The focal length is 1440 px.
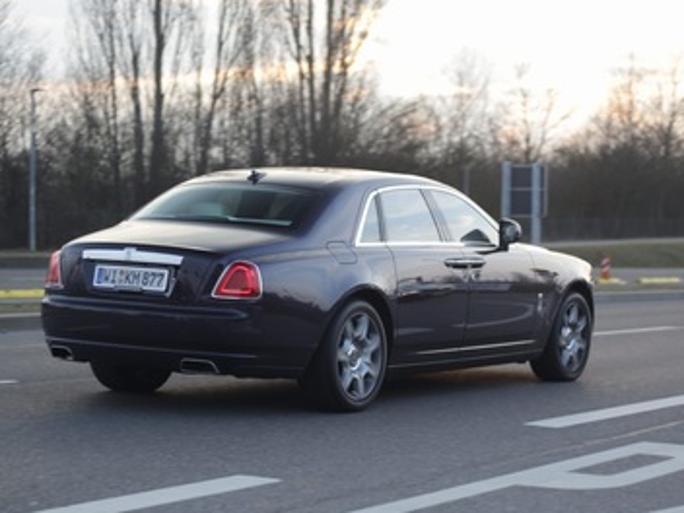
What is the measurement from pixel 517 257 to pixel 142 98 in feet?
123

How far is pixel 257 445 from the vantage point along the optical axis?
25.3 feet

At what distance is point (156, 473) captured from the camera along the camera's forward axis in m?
6.75

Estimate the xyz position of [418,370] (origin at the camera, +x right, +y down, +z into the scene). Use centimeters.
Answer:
(53, 79, 1000)

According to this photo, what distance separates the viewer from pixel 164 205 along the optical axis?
9.85 m

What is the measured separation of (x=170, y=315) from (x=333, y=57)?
129 feet

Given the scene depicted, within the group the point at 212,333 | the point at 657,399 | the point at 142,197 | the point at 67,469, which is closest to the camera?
the point at 67,469

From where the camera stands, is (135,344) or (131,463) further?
(135,344)

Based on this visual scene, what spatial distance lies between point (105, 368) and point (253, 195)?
5.18 ft

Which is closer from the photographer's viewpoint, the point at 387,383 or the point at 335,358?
the point at 335,358

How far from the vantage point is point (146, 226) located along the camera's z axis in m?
9.40

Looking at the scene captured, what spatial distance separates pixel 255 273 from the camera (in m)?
8.64

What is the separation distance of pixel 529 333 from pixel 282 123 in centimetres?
3767

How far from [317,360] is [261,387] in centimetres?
168

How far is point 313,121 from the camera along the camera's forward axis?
47.4m

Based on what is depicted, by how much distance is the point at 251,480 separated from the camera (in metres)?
6.61

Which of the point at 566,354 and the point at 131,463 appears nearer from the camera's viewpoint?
the point at 131,463

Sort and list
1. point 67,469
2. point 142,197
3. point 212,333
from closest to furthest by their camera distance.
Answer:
1. point 67,469
2. point 212,333
3. point 142,197

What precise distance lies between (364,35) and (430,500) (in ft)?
137

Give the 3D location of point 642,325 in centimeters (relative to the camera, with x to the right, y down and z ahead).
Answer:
(413, 95, 1978)

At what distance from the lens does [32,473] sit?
6657 mm

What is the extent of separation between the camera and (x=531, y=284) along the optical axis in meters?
11.1

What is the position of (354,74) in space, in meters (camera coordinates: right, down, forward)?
(0.42, -5.99, 47.53)
